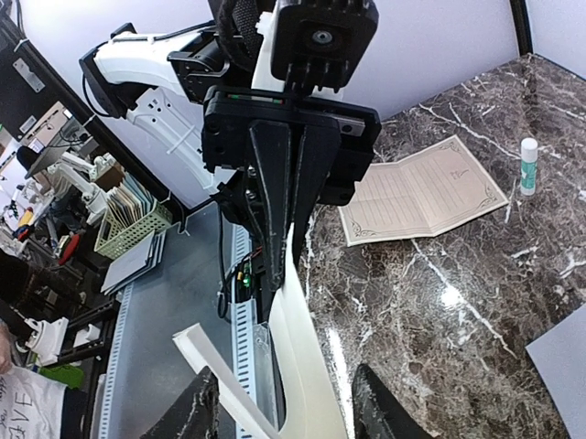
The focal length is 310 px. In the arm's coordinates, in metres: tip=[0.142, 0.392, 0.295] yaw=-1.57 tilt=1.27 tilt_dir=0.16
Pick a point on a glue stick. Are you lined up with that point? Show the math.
Glue stick: pixel (529, 144)
Spot straight below the gripper: (305, 389)
Gap right in the image ≈ 0.254 m
Gap up in the image ≈ 0.257 m
Image right, in the arm's axes = (cos(yaw), sin(yaw)) = (cos(-1.57), sin(-1.57)) = (0.001, -1.000)
Image up, in the arm's axes = (-sin(yaw), cos(yaw)) = (1.000, 0.001)
Move = gap right × image right + gap up × image up = 0.254 × (0.001, -1.000) + 0.257 × (1.000, 0.001) = (0.257, -0.254) m
Target = tip + move = (0.142, 0.392) + (0.257, -0.254) = (0.399, 0.138) m
Distance to move = √(0.257² + (-0.254)²) = 0.361 m
Lined up (within 0.02 m)? 0.361 ≥ 0.02, so no
